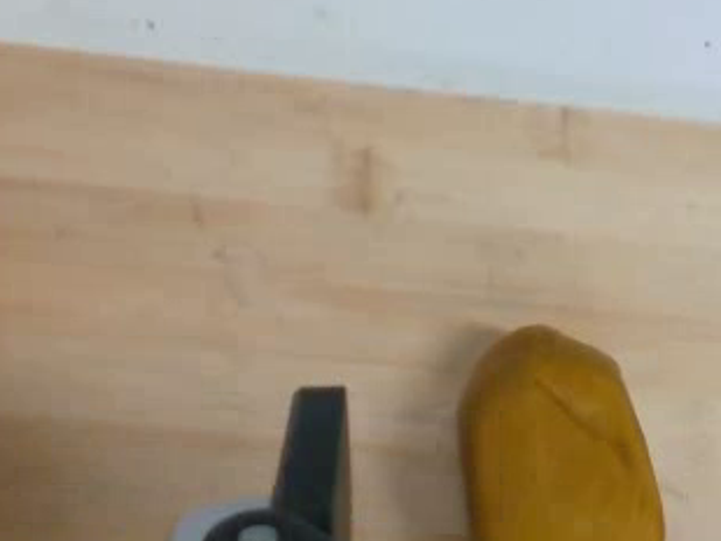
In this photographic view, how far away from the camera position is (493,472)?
364mm

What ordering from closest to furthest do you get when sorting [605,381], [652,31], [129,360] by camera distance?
[605,381] < [129,360] < [652,31]

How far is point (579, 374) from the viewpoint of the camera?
37.2 centimetres

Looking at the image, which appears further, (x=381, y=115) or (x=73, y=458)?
(x=381, y=115)

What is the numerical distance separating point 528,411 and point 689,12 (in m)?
0.200

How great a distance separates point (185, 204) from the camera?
0.433 meters

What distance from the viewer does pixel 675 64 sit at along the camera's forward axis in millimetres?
492

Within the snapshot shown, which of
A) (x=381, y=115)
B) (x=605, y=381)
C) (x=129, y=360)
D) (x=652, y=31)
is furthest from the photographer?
(x=652, y=31)

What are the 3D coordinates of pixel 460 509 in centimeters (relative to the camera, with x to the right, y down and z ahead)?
(2.9, 6.9, 40.6)

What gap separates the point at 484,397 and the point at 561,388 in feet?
0.071

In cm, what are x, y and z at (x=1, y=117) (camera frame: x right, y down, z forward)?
(-10.9, -4.7, 43.8)

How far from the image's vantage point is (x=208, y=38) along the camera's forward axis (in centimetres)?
47.5

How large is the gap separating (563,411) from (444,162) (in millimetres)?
111

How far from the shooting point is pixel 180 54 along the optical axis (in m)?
0.472

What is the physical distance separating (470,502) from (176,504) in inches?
3.29

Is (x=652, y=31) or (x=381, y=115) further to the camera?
(x=652, y=31)

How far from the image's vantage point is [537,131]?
0.455 meters

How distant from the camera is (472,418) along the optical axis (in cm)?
37.8

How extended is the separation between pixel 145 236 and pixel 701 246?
0.174 metres

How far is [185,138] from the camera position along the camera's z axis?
44.1 cm

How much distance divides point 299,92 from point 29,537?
0.159m

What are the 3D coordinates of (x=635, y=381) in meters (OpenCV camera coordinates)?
(0.084, 0.034, 0.426)
